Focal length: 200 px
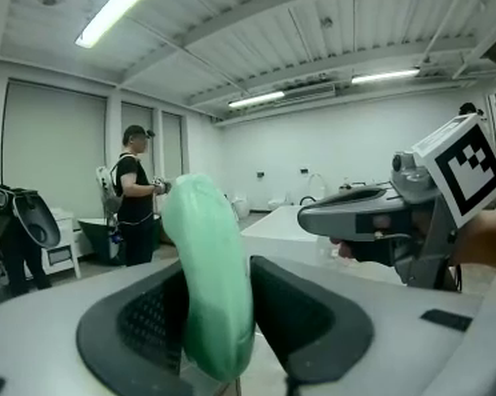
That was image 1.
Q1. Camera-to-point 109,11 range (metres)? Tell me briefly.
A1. By my estimate, point 109,11 is 0.94 m from the camera.

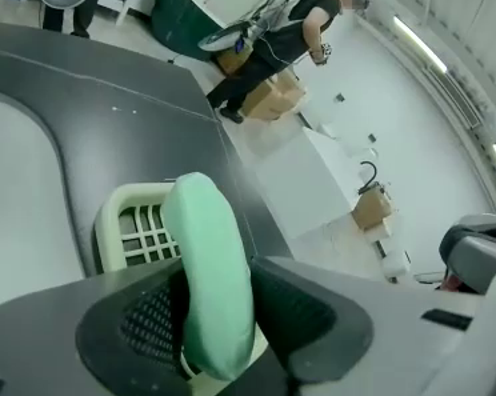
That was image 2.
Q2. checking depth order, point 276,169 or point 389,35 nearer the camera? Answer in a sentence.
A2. Between point 276,169 and point 389,35, the lens is nearest to point 276,169.

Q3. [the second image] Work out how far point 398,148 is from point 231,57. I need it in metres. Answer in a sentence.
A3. A string stretched from point 398,148 to point 231,57 would measure 3.70 m.

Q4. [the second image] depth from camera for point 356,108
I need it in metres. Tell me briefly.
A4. Point 356,108 appears at a camera distance of 3.89 m.

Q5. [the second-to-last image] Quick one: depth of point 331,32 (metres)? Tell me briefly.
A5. The depth of point 331,32 is 2.11 m.

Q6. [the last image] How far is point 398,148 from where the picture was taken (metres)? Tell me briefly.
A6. Point 398,148 appears at a camera distance of 3.64 m.

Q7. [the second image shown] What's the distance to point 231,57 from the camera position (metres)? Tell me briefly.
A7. Point 231,57 appears at a camera distance of 2.35 m.

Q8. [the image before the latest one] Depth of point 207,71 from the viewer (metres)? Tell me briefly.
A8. Point 207,71 has a depth from the camera of 2.94 m.

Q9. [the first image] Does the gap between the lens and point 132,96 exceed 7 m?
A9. Nope

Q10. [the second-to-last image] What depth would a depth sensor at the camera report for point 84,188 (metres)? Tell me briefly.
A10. In camera coordinates, point 84,188 has a depth of 2.52 m.

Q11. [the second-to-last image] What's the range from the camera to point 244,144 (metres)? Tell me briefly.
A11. Point 244,144 sits 5.31 m from the camera.

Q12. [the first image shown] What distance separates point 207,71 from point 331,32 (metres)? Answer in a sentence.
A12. Measured point to point, point 207,71 and point 331,32 are 2.06 m apart.

